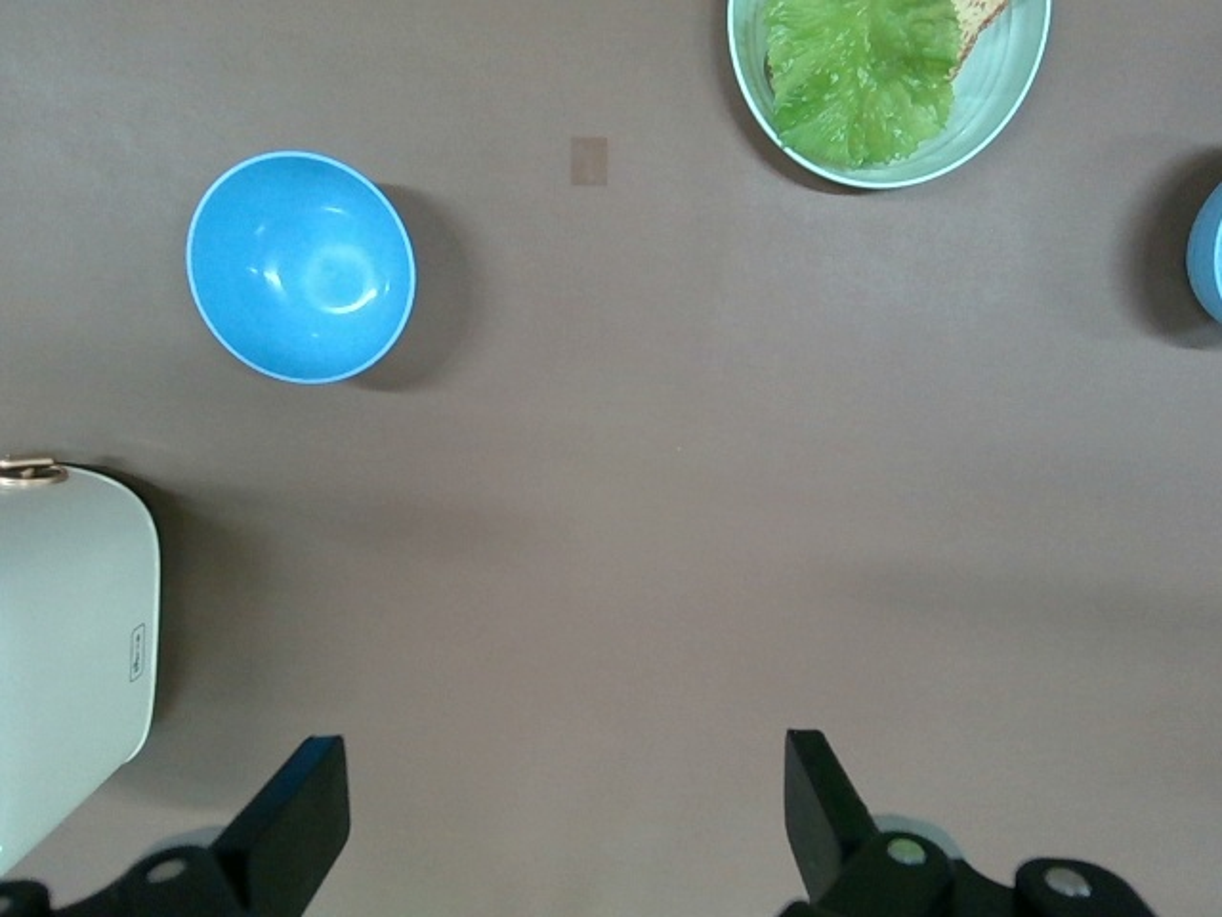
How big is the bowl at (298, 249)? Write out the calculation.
Physical size ~ 13.7 cm
Edges: (215, 181), (387, 353)
Size in the image = sqrt((387 - 215)**2 + (353 - 181)**2) = 243 px
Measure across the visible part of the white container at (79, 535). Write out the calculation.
Physical size ~ 21.4 cm
Edges: (80, 469), (80, 803)
Size in the image = 803 - 469 = 334 px
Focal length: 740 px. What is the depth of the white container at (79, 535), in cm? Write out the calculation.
Depth = focal length * physical size / size in the image = 740 * 21.4 / 334 = 47.4 cm
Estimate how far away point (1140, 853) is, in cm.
61.7
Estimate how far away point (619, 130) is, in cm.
48.0
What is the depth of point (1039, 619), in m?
0.567
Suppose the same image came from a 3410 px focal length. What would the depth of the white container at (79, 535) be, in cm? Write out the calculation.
Depth = focal length * physical size / size in the image = 3410 * 21.4 / 334 = 218.5 cm
